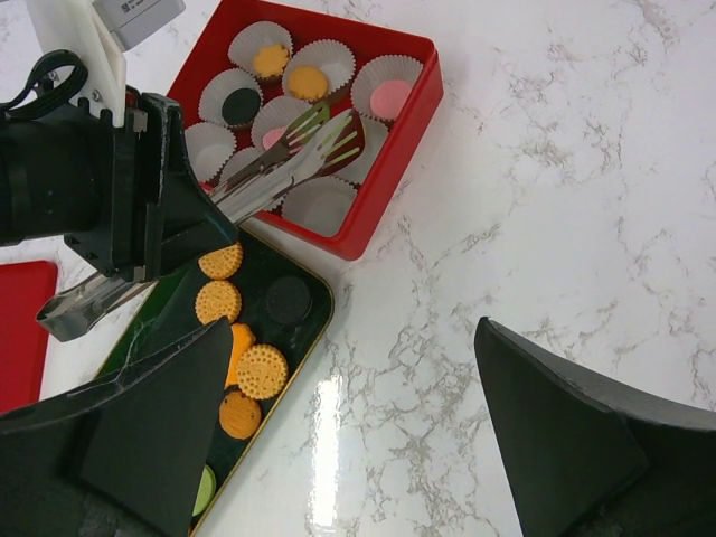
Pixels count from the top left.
Pushing the orange cookie located at (x=262, y=375) in a straight line until it touches the pink cookie located at (x=388, y=97): which way does the orange cookie located at (x=262, y=375) travel in the camera's view, left or right?
right
If I tell you to grab whichever is farther left in the image, which do you take, the orange cookie located at (x=262, y=375) or the pink cookie located at (x=388, y=97)?
the orange cookie
